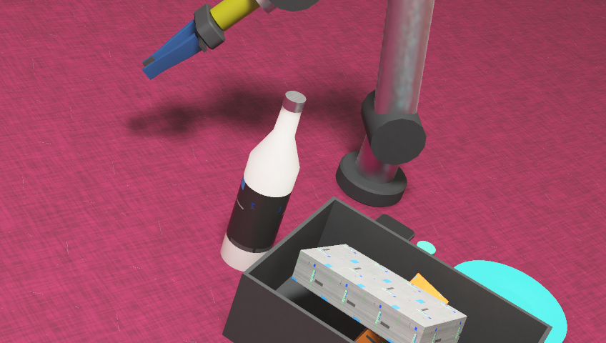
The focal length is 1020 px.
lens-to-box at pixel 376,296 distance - 1.36m
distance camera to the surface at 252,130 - 1.88m
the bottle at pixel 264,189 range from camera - 1.47m
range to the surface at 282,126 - 1.44m
